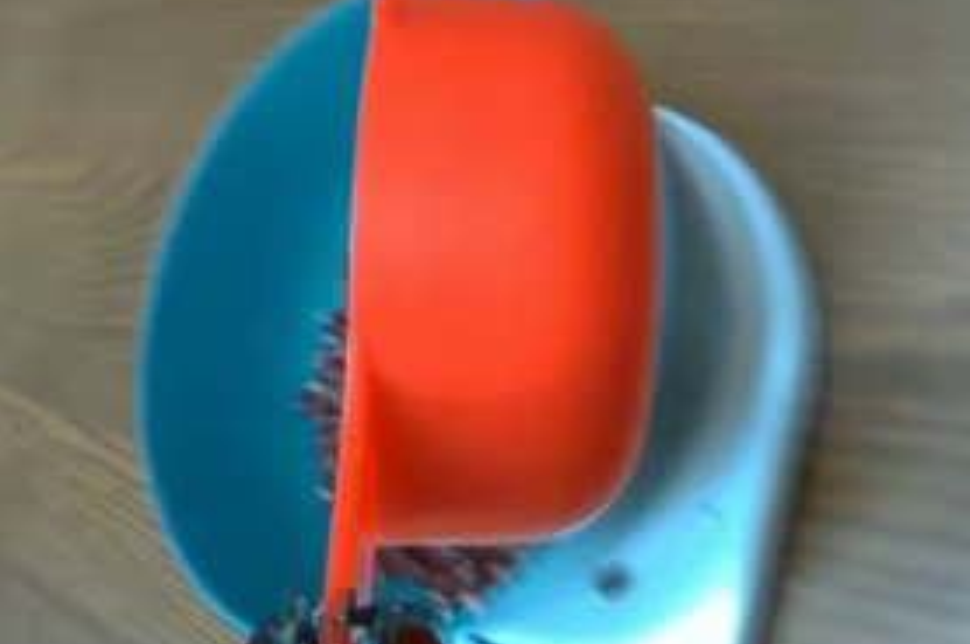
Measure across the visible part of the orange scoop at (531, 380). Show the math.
True size ≈ 2.9 cm
Edge pixels: (348, 367), (648, 389)
Apparent size = √((648 − 348)² + (389 − 367)²) = 301 px
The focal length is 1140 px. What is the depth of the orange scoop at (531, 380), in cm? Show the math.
Depth = focal length × true size / apparent size = 1140 × 2.9 / 301 = 11.0 cm
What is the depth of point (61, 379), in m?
0.543
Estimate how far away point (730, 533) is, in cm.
27.9
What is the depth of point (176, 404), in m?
0.324
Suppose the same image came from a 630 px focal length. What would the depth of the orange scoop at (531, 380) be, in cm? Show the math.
Depth = focal length × true size / apparent size = 630 × 2.9 / 301 = 6.1 cm
